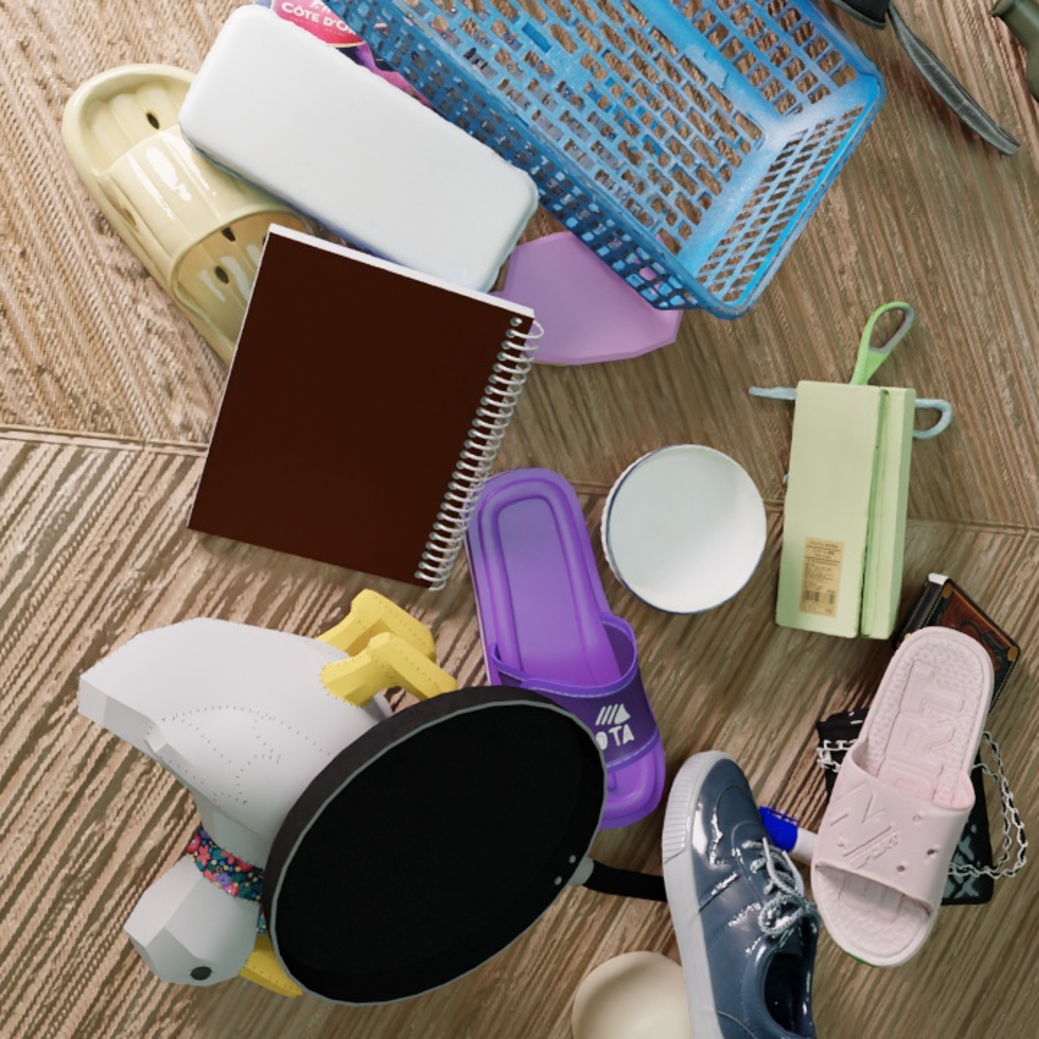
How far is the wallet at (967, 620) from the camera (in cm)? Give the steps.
Edge pixels: (911, 606), (1016, 667)
Actual size across the view ≈ 9.3 cm
Size in the image = √((1016 - 911)² + (667 - 606)²) = 121 px
Focal length ≈ 1320 px
Distance from the camera = focal length × actual size / size in the image = 1320 × 9.3 / 121 = 101.5 cm
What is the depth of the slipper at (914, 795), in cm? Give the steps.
Edge pixels: (955, 630), (851, 957)
Actual size across the view ≈ 23.7 cm
Size in the image = √((955 - 851)² + (957 - 630)²) = 343 px
Distance from the camera = focal length × actual size / size in the image = 1320 × 23.7 / 343 = 91.2 cm
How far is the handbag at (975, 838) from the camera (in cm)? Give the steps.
Edge pixels: (840, 712), (1011, 876)
Actual size across the view ≈ 17.4 cm
Size in the image = √((1011 - 840)² + (876 - 712)²) = 237 px
Distance from the camera = focal length × actual size / size in the image = 1320 × 17.4 / 237 = 96.9 cm
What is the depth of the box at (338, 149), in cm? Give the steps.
Edge pixels: (202, 63), (512, 251)
Actual size across the view ≈ 21.9 cm
Size in the image = √((512 - 202)² + (251 - 63)²) = 363 px
Distance from the camera = focal length × actual size / size in the image = 1320 × 21.9 / 363 = 79.6 cm
